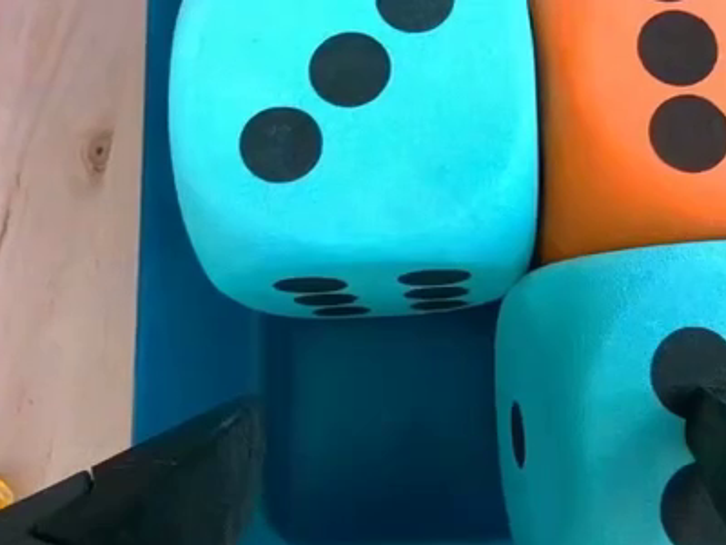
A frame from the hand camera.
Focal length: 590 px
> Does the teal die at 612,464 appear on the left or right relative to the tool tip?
right
